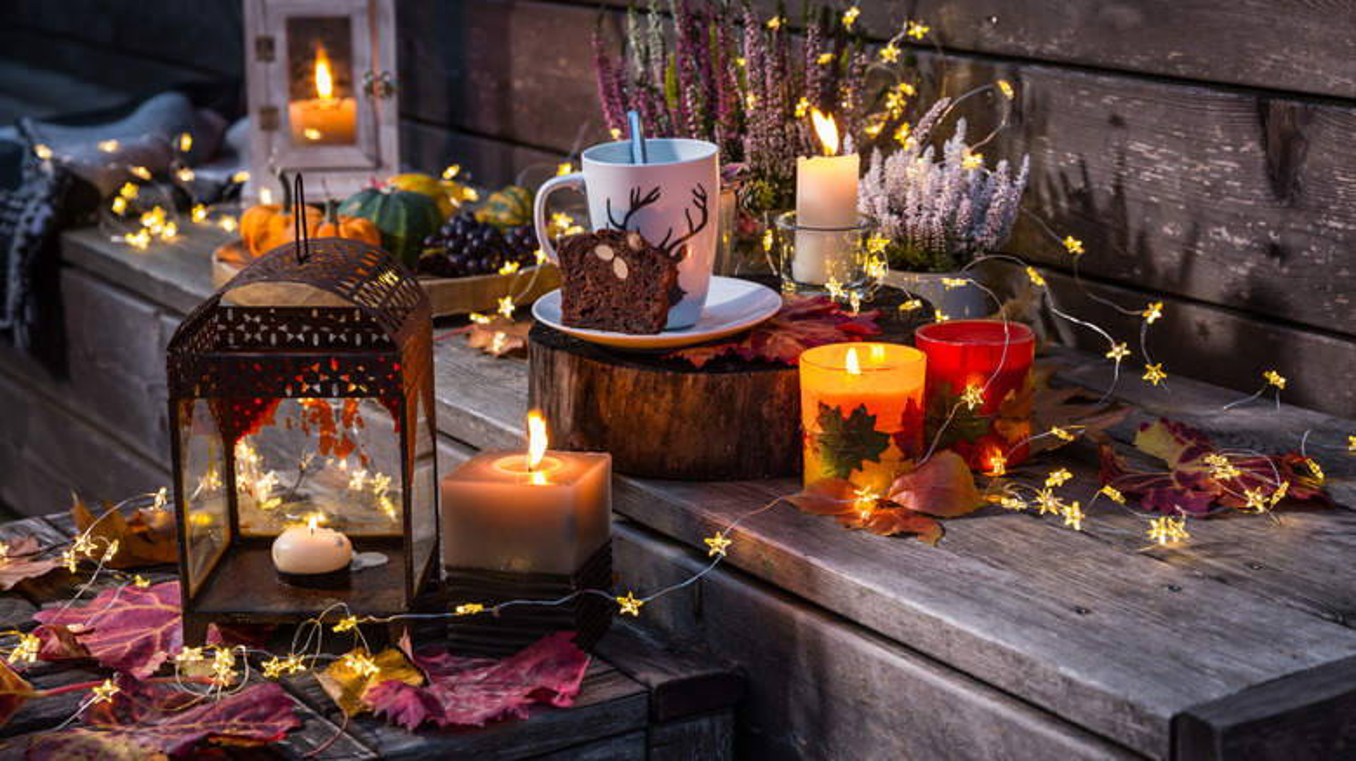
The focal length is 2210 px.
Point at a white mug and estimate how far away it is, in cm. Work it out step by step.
Position in the image: (654, 209)
Edges: (588, 150), (713, 261)
Size in pixels = √((713 − 588)² + (261 − 150)²) = 167 px
Physical size ≈ 11.1 cm
Distance = focal length × physical size ÷ size in pixels = 2210 × 11.1 ÷ 167 = 146.9 cm
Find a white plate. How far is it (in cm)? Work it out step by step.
Position in the image: (710, 327)
Edges: (532, 315), (781, 306)
Size in pixels = √((781 − 532)² + (315 − 306)²) = 249 px
Physical size ≈ 17.2 cm
Distance = focal length × physical size ÷ size in pixels = 2210 × 17.2 ÷ 249 = 152.7 cm
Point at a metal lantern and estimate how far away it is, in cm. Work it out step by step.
Position in the image: (305, 436)
Edges: (280, 621), (332, 238)
Size in pixels = √((332 − 280)² + (621 − 238)²) = 387 px
Physical size ≈ 24.4 cm
Distance = focal length × physical size ÷ size in pixels = 2210 × 24.4 ÷ 387 = 139.3 cm
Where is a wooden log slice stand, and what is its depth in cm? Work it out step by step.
Position in the image: (684, 403)
Edges: (531, 403), (910, 344)
Size in pixels = √((910 − 531)² + (403 − 344)²) = 384 px
Physical size ≈ 25.3 cm
Distance = focal length × physical size ÷ size in pixels = 2210 × 25.3 ÷ 384 = 145.6 cm
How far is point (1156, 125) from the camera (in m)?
1.65
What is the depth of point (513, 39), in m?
2.38
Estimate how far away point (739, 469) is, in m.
1.47
